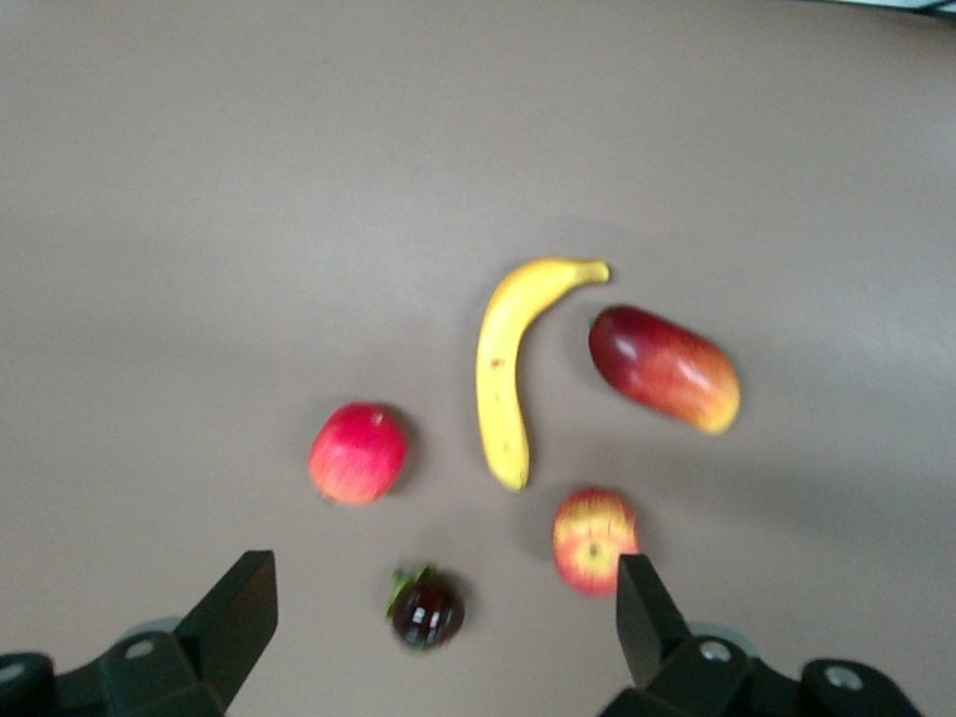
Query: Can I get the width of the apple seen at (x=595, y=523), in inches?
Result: 2.4
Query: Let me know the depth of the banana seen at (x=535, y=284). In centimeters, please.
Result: 43.6
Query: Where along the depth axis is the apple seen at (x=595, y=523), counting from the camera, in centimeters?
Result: 41.7
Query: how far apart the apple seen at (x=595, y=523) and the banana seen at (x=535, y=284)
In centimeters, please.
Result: 18.1
